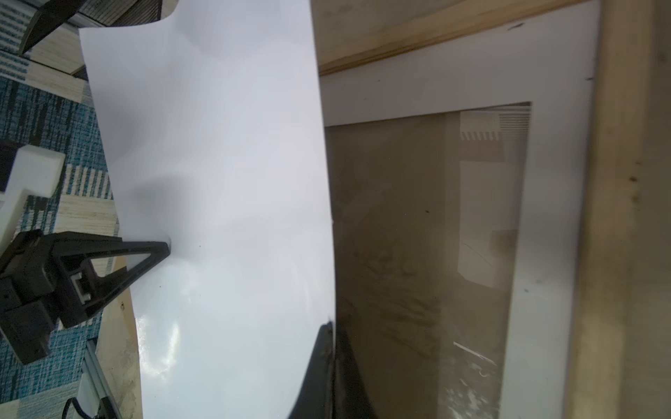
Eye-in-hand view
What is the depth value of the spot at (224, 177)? around 0.138 meters
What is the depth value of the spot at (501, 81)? around 0.156 meters
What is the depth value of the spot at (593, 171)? around 0.117 meters
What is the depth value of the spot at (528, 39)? around 0.149 meters
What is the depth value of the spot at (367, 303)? around 0.191 meters
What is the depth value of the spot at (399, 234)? around 0.182 meters
